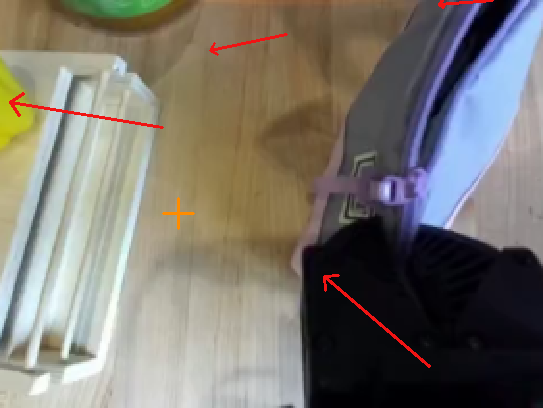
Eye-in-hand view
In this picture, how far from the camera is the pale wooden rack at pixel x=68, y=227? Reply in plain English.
The camera is 255 millimetres from the pale wooden rack at pixel x=68, y=227.
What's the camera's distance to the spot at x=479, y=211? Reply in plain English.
The depth is 259 millimetres.
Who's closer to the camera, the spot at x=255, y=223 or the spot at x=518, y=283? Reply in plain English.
I'd say the spot at x=518, y=283.
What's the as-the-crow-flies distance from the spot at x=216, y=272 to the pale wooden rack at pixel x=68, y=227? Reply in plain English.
Approximately 93 millimetres.
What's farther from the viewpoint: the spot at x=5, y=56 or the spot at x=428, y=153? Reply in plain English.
The spot at x=5, y=56 is farther.
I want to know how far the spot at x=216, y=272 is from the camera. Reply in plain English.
Roughly 272 millimetres.
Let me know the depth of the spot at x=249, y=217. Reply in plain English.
It's about 277 millimetres away.
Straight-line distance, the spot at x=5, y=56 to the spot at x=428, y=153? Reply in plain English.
About 253 millimetres, straight-line.
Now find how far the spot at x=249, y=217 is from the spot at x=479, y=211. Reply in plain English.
The distance is about 149 millimetres.
